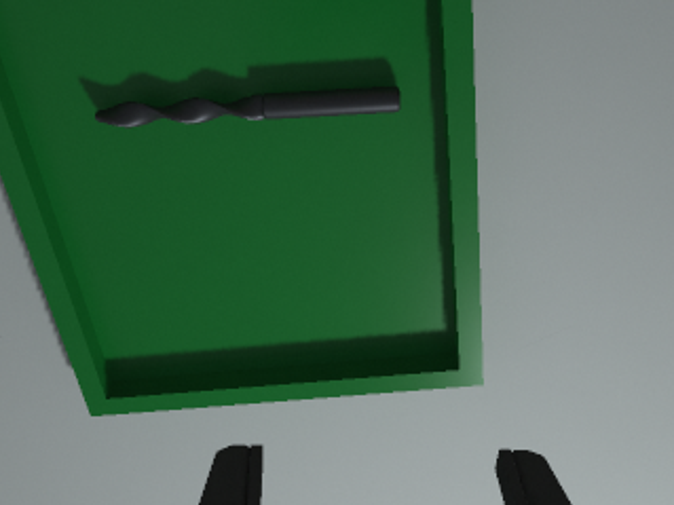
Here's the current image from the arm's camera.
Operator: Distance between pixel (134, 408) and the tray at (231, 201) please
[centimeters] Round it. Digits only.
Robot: 8
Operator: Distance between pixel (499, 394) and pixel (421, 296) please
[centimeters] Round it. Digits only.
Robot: 5
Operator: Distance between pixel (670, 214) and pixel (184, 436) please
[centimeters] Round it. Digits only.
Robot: 17
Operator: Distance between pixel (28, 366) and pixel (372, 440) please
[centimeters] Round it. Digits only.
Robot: 12
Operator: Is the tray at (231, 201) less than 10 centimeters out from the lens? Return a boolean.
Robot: false
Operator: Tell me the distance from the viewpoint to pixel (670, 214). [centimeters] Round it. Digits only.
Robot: 23
